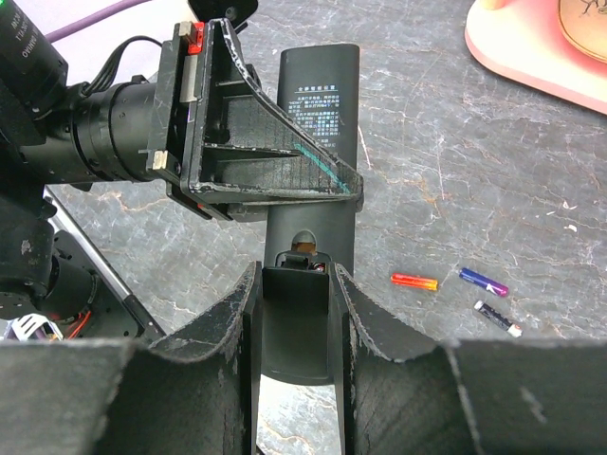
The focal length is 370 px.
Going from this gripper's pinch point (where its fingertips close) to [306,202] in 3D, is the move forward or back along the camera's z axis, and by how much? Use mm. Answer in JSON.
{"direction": "forward", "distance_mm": 38}

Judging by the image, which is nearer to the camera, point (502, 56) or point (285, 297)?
point (285, 297)

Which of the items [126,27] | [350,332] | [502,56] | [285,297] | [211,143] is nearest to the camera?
[350,332]

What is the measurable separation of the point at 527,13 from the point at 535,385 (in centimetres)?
56.5

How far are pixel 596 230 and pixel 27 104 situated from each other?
0.460 m

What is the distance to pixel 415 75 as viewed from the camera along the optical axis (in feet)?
1.579

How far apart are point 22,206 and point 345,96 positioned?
0.685 ft

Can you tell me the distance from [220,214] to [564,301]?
316 mm

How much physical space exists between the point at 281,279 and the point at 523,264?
302 millimetres

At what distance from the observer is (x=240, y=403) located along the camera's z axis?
81 mm

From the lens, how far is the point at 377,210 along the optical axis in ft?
1.339

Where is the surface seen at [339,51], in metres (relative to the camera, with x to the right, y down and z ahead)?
(0.021, -0.099, 0.206)

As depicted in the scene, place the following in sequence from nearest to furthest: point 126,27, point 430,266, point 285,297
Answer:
point 285,297
point 430,266
point 126,27

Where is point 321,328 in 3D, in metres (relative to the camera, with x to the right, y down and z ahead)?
(0.008, 0.040, 0.148)

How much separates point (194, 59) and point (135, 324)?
12.01 inches

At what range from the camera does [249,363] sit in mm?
95

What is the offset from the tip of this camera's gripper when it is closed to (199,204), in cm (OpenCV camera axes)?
(-5.3, -3.1, 5.0)

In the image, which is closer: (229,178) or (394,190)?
(229,178)

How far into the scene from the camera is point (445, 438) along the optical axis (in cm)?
4.1

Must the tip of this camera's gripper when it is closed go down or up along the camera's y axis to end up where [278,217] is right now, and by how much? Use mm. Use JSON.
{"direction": "up", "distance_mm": 24}

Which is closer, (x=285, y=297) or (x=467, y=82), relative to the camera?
(x=285, y=297)

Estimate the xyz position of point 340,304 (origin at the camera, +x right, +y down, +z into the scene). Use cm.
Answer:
(1.1, 2.2, 10.4)

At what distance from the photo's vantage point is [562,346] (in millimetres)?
35

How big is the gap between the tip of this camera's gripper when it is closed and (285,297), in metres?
0.010

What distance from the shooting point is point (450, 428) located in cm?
4.0

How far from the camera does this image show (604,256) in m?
0.340

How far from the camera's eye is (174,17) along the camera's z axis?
2.048 feet
